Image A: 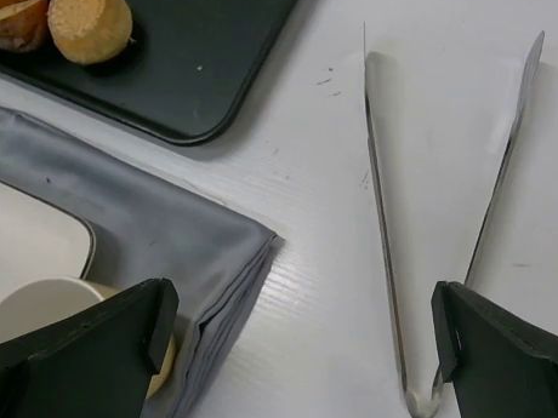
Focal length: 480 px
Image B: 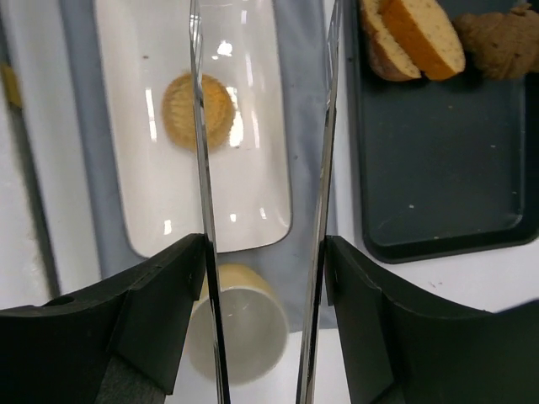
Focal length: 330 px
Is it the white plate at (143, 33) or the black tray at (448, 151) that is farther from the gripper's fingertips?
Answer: The black tray.
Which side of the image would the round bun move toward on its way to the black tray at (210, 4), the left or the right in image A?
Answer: Right.
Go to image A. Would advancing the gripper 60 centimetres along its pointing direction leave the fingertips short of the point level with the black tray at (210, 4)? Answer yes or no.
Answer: No.
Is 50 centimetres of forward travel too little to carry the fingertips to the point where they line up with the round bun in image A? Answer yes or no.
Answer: No.
